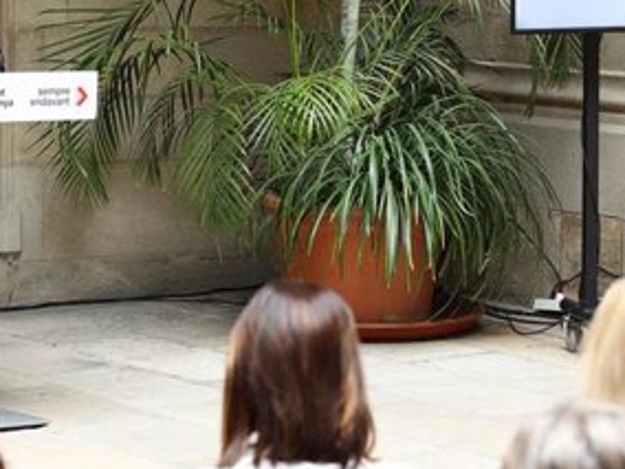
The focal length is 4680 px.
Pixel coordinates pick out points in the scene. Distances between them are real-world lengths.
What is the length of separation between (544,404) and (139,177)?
4.30 meters

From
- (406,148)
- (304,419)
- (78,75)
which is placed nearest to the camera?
(304,419)

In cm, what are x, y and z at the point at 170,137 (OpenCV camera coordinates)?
(-58, -40, 1921)

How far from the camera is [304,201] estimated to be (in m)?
17.4

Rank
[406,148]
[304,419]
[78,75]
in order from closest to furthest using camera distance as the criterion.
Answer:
[304,419] → [78,75] → [406,148]

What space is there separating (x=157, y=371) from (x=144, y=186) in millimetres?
2942

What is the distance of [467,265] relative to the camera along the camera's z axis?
58.7 ft

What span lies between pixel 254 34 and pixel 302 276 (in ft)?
7.88

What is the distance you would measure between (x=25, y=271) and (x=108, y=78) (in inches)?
50.2

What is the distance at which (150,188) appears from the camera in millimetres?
19707

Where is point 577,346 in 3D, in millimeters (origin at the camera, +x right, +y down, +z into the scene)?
(992, 420, 17574)

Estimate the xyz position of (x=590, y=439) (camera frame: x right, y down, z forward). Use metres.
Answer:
(0.31, 0.23, 5.26)

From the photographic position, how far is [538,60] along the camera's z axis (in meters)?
18.5

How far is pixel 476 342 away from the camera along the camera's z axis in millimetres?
18053

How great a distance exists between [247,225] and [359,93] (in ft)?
3.80

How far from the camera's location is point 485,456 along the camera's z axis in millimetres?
14102

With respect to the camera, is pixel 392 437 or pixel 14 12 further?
pixel 14 12

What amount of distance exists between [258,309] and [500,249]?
10728mm

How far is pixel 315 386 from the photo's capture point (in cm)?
719

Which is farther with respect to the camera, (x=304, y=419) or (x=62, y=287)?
(x=62, y=287)

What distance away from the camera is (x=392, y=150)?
17525 millimetres

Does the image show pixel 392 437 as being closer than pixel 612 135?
Yes

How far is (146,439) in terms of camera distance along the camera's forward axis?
14468 millimetres
